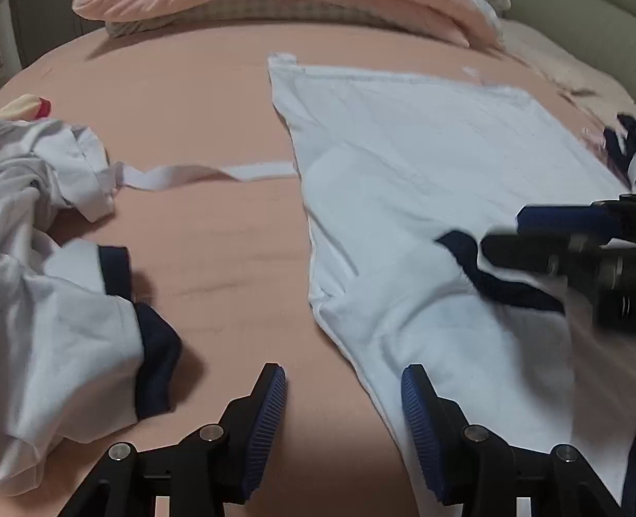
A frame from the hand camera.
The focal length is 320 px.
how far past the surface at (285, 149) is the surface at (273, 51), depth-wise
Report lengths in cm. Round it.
Relative to the camera, the surface at (273, 51) is deeper than the surface at (285, 149) by 15 centimeters.
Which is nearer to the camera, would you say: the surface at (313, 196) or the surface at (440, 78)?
Of the two, the surface at (313, 196) and the surface at (440, 78), the one nearest the camera is the surface at (313, 196).
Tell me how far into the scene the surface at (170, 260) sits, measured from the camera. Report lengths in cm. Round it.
The surface at (170, 260) appears at a camera distance of 16 centimeters.
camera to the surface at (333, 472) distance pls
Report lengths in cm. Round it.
The surface at (333, 472) is at a depth of 10 centimeters.
